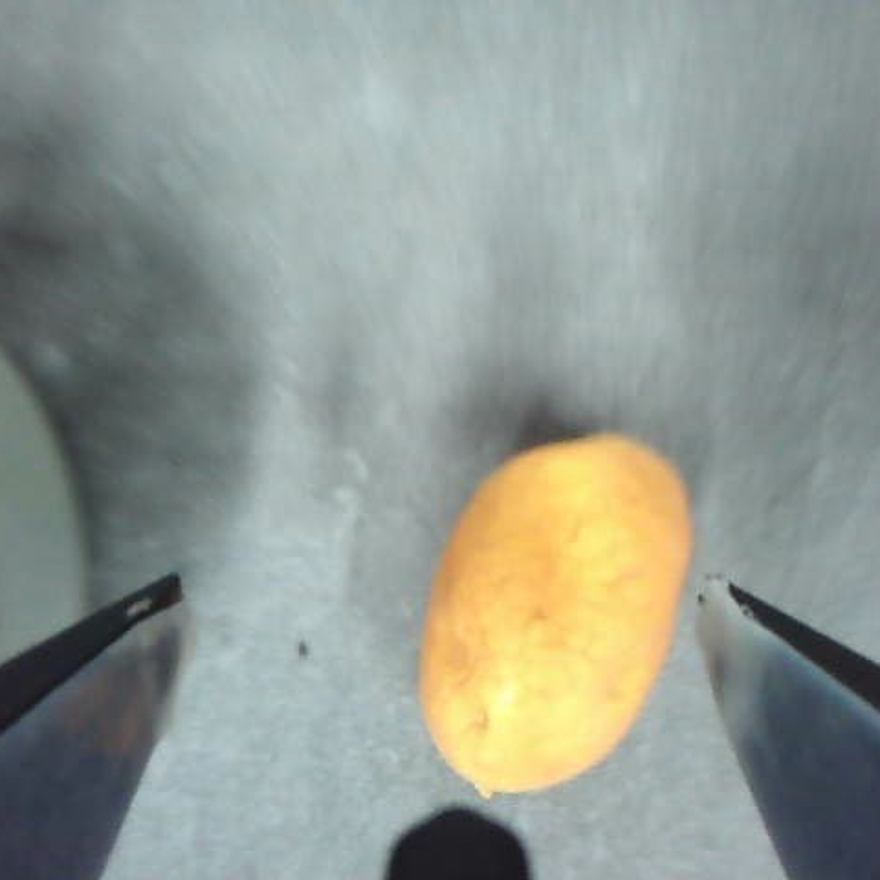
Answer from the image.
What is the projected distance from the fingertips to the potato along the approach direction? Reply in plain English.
About 41 mm.
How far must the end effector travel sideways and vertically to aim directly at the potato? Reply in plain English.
The move is 25 mm right and 29 mm down.
